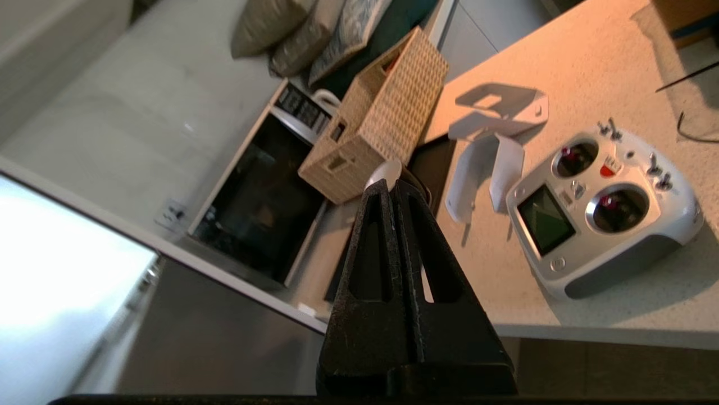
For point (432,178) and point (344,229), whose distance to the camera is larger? The more distant is point (344,229).
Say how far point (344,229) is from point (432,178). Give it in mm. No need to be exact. About 312 mm, straight-line.
